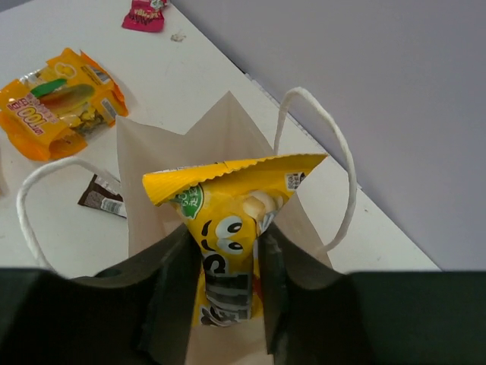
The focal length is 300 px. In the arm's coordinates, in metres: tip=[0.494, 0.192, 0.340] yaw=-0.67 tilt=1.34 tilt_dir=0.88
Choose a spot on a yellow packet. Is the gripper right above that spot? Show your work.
Yellow packet: at (226, 201)
Going straight down, the gripper lands at: (230, 220)
Error right in the image ≈ -0.003 m
Error up in the image ≈ -0.009 m (measured in the arm's xy plane; from this camera angle, the point appears above the landing spot)
Image right, in the arm's axes = (cos(yaw), sin(yaw)) = (cos(-0.67), sin(-0.67)) = (0.784, -0.621)
Image up, in the arm's axes = (-sin(yaw), cos(yaw)) = (0.621, 0.784)
Move = error right * image right + error up * image up = -0.003 * (0.784, -0.621) + (-0.009) * (0.621, 0.784) = (-0.008, -0.005) m
Goal = tip + move = (0.494, 0.192) + (-0.008, -0.005) = (0.486, 0.187) m
Distance to move = sqrt((-0.008)^2 + (-0.005)^2) = 0.009 m
Lined up (within 0.02 m)? 0.009 < 0.02, so yes
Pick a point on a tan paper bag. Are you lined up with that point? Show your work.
Tan paper bag: at (225, 134)
Going straight down, the gripper lands at: (230, 220)
Error right in the image ≈ -0.003 m
Error up in the image ≈ 0.100 m
Image right, in the arm's axes = (cos(yaw), sin(yaw)) = (cos(-0.67), sin(-0.67)) = (0.784, -0.621)
Image up, in the arm's axes = (-sin(yaw), cos(yaw)) = (0.621, 0.784)
Move = error right * image right + error up * image up = -0.003 * (0.784, -0.621) + 0.100 * (0.621, 0.784) = (0.060, 0.080) m
Goal = tip + move = (0.494, 0.192) + (0.060, 0.080) = (0.554, 0.272) m
Distance to move = sqrt(0.060^2 + 0.080^2) = 0.100 m
Lined up (within 0.02 m)? 0.100 >= 0.02, so no
